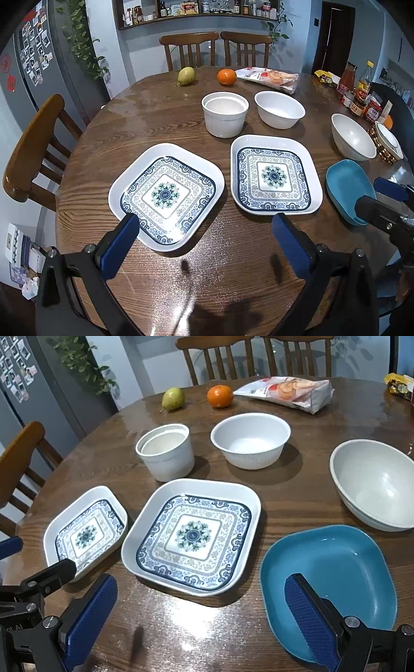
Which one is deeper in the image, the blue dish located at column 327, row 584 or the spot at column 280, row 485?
The spot at column 280, row 485

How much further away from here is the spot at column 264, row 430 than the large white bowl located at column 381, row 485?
10.7 cm

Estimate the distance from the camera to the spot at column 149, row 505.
29.1 cm

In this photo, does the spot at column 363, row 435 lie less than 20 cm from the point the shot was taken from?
No

